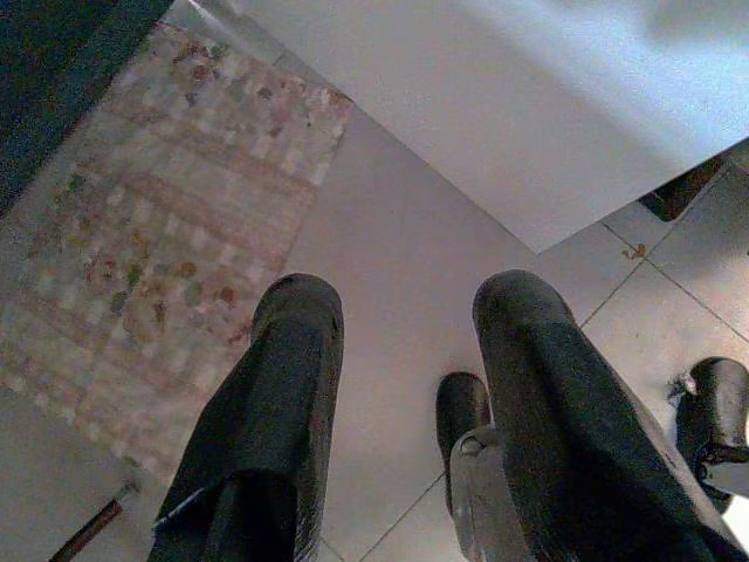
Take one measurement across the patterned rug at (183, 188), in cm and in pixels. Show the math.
Real size ~ 60.0 cm
Endpoints: (75, 426), (244, 56)
Apparent size = sqrt((244 - 75)**2 + (426 - 56)**2) = 407 px
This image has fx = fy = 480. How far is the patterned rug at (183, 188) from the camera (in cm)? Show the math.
Depth = focal length * real size / apparent size = 480 * 60.0 / 407 = 70.8 cm
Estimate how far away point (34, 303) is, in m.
0.725
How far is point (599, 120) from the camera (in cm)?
24.4
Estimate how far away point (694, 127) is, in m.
0.199
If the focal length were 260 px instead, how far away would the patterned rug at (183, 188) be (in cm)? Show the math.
Depth = focal length * real size / apparent size = 260 * 60.0 / 407 = 38.3 cm
